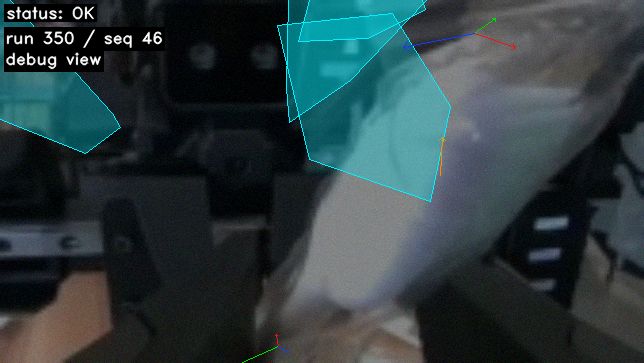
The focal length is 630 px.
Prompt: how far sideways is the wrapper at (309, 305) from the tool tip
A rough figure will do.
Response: Left 6 millimetres

